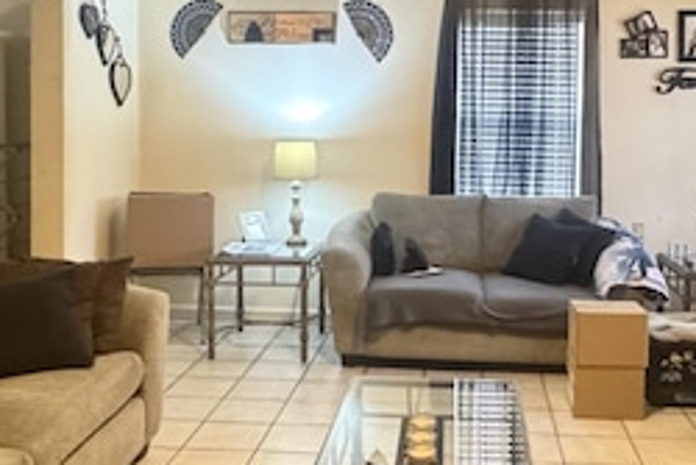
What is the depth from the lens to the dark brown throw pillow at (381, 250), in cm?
493.4
